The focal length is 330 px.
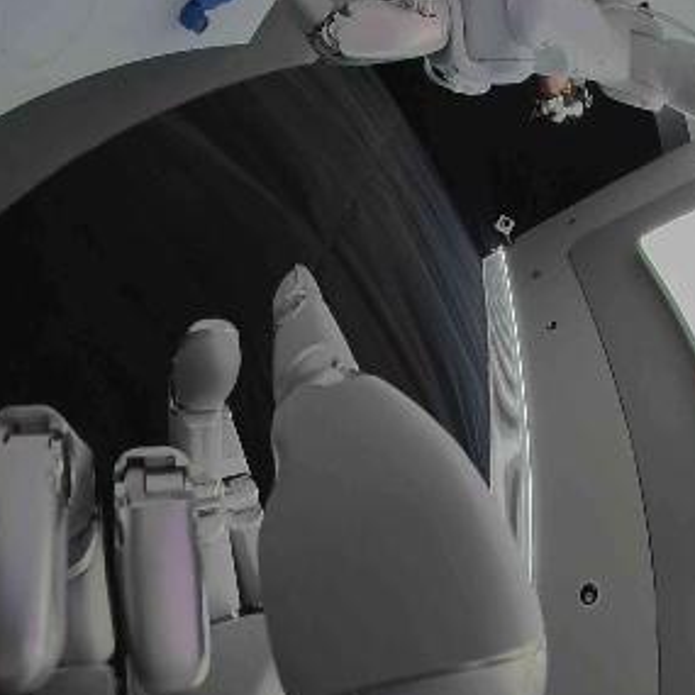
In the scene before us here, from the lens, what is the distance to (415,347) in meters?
1.404

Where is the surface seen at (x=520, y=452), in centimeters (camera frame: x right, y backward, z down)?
(109.8, -187.6, 48.1)

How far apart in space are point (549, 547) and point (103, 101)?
2.007 meters

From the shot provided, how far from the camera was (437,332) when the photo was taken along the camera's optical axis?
5.415ft

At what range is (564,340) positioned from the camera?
2070 mm

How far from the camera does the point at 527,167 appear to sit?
2.685 metres

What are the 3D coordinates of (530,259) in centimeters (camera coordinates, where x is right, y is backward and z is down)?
(167.4, -279.1, -68.1)

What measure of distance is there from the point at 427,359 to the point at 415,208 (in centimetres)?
81.1

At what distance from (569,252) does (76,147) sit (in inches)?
122.18

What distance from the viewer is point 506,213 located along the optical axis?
2979 mm

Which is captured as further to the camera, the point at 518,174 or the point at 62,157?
the point at 518,174

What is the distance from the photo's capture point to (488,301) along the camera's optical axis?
2.922 metres

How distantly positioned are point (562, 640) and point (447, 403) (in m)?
1.081

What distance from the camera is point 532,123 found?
2443 mm

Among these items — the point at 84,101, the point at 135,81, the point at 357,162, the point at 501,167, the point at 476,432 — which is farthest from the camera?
the point at 501,167

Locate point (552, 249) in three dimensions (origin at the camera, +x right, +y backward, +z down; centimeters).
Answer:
(181.0, -262.5, -73.5)

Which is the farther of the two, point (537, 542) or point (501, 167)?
point (501, 167)

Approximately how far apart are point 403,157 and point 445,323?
90.7cm

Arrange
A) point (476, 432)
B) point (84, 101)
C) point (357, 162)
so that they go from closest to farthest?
1. point (84, 101)
2. point (357, 162)
3. point (476, 432)

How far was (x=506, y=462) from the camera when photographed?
1.915m

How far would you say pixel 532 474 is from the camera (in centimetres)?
173.5

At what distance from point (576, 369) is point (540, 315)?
1.839 ft

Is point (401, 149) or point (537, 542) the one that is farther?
point (401, 149)
